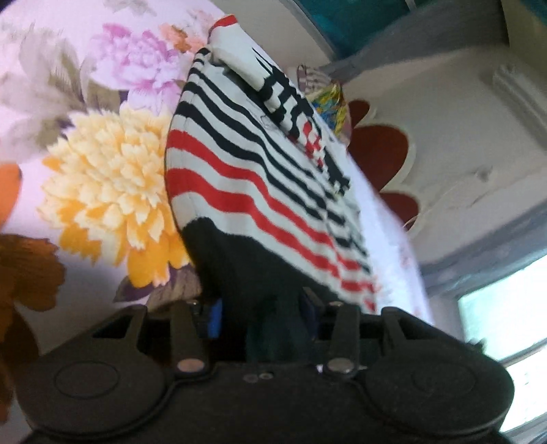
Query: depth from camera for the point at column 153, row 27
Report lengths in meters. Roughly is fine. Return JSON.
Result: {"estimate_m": 0.18}
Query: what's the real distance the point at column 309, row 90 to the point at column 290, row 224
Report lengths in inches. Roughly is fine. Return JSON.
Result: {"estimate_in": 61}
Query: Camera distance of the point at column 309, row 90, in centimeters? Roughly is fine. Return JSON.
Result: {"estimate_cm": 147}
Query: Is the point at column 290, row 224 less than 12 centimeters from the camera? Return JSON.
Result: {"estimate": false}
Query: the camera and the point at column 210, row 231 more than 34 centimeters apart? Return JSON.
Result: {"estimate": false}
